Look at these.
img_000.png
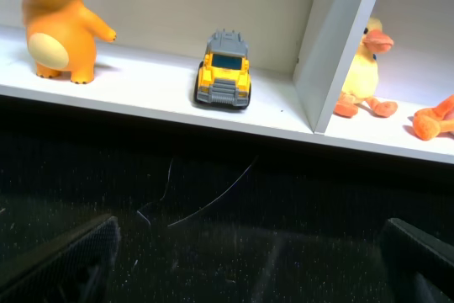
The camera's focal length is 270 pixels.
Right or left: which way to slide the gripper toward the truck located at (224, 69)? left
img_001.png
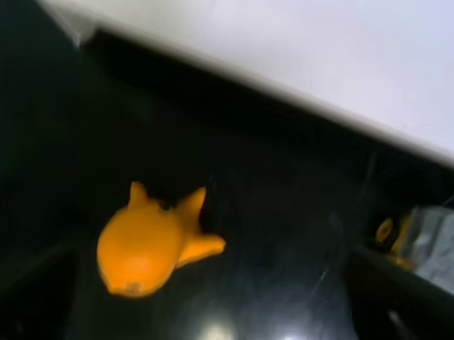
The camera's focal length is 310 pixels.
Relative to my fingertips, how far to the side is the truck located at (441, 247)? right: 0.198 m
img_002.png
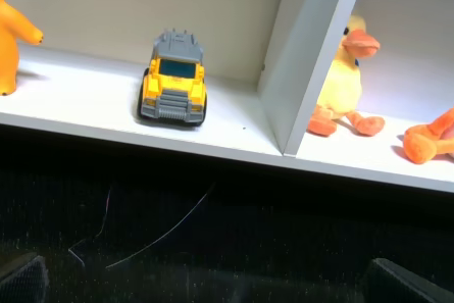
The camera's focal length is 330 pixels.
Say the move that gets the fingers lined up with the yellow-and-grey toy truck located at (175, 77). left: 0.017 m, up: 0.021 m
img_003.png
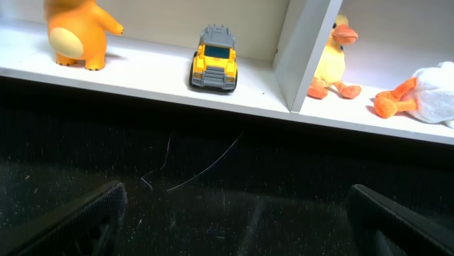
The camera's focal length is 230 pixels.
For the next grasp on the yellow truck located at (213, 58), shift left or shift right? left
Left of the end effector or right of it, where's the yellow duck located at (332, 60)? right
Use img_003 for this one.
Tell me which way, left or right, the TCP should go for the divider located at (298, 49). right
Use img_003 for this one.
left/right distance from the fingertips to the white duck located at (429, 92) right: 0.293 m
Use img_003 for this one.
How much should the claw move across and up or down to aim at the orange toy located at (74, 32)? left: 0.187 m, up: 0.056 m
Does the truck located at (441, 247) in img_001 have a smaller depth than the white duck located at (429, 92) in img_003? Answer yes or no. yes
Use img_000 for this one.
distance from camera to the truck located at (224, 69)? 0.308 m
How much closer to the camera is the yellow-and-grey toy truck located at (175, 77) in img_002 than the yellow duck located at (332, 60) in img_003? 0.056 m
